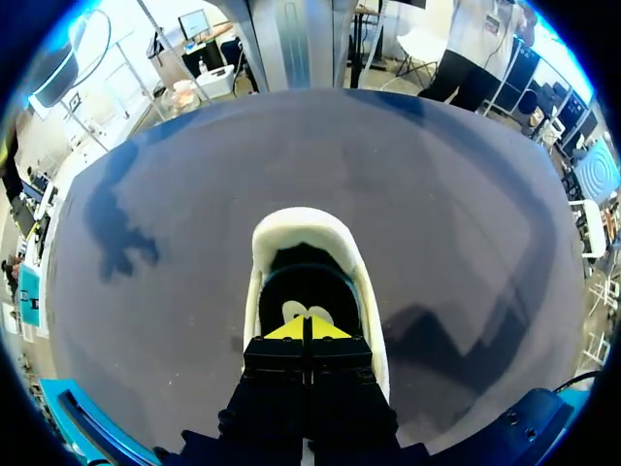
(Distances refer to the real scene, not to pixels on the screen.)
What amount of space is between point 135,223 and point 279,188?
23.4cm

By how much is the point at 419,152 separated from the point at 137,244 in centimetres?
41.6

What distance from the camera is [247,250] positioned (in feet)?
0.670

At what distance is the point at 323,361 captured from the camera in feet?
0.225

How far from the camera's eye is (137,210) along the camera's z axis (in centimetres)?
23.8

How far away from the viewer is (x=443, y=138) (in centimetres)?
24.4

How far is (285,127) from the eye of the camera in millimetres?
260

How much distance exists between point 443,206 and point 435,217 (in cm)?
2.4

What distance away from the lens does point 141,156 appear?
282 millimetres

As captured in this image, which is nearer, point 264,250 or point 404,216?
point 264,250

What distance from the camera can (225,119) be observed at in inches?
11.06

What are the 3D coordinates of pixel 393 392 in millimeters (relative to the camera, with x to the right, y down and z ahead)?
(83, 152, 147)

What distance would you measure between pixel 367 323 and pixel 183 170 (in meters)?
0.301

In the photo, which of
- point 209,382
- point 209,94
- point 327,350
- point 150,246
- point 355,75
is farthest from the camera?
point 209,94

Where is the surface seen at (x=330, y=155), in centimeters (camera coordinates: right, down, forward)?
(2.6, -10.1, 23.7)

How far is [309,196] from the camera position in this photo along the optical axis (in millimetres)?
220

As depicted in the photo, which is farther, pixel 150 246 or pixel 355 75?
pixel 355 75

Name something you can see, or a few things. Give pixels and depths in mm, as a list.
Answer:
- shoe [306, 226]: 80 mm
- dark insole [292, 292]: 104 mm
